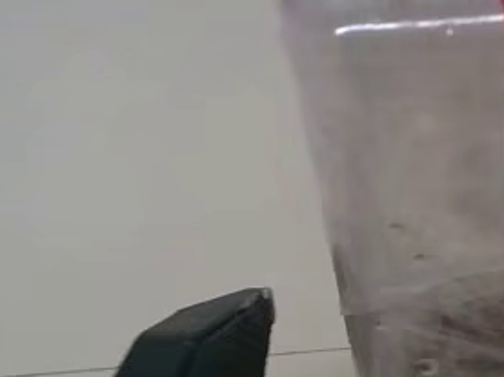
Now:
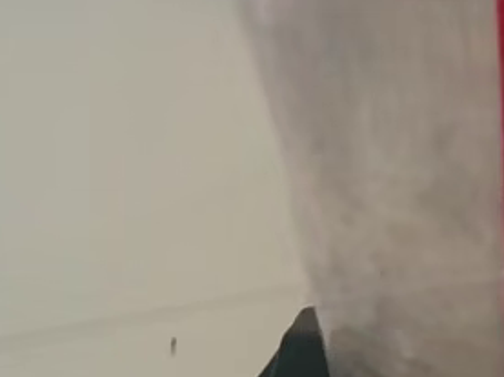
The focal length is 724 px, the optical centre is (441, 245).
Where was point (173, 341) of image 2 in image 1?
hidden
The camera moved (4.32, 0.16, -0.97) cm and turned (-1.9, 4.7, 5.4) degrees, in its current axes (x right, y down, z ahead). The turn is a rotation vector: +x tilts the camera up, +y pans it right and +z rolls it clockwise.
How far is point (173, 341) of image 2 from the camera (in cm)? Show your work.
Match in image 1: hidden, so can't triangulate
Estimated depth ~ 20.9 cm
